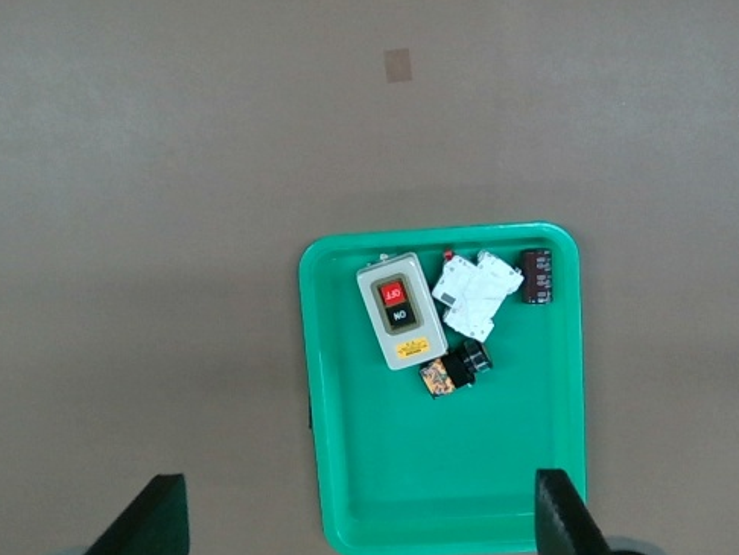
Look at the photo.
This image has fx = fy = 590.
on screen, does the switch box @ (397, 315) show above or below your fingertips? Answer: The switch box @ (397, 315) appears above the fingertips in the image.
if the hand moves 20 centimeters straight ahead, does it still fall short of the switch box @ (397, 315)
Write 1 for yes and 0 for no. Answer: 1
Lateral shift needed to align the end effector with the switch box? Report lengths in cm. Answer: 0.6 centimeters right, more or less.
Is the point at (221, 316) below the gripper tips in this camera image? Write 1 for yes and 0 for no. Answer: 0.
